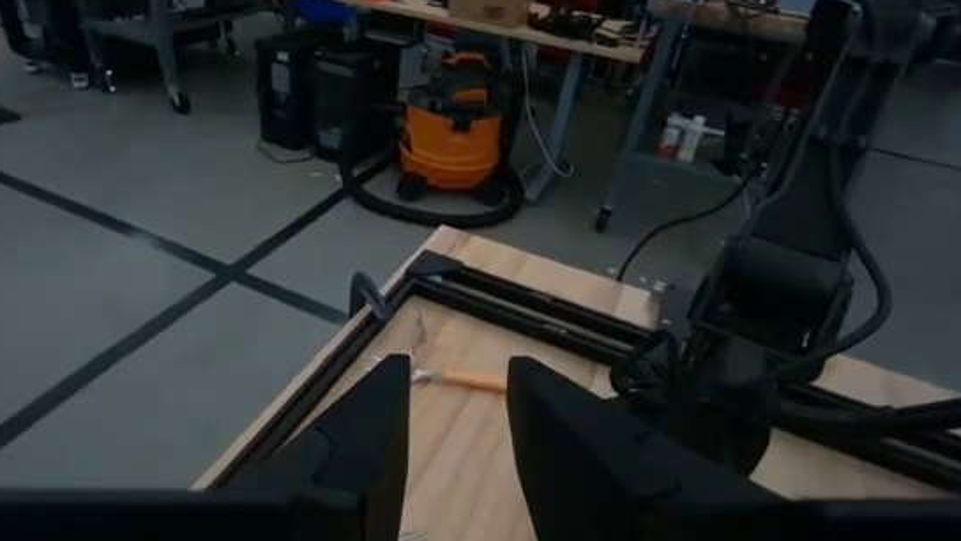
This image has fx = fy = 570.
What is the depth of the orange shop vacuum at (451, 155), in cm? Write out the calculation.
Actual size ≈ 71.5 cm
Edge pixels: (403, 108), (511, 215)
Size in pixels = √((511 - 403)² + (215 - 108)²) = 152 px
Distance from the camera = focal length · actual size / size in pixels = 570 · 71.5 / 152 = 268.1 cm
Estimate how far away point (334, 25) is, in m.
3.284
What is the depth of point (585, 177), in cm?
309.9
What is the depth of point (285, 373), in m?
1.791
